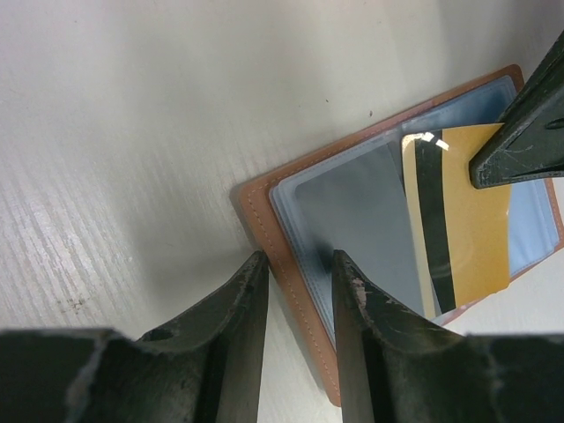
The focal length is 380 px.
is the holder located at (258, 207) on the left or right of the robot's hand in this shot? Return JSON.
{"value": "left"}

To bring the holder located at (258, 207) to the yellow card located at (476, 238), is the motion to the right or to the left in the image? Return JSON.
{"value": "right"}

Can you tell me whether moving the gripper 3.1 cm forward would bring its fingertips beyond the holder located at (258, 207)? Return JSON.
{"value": true}

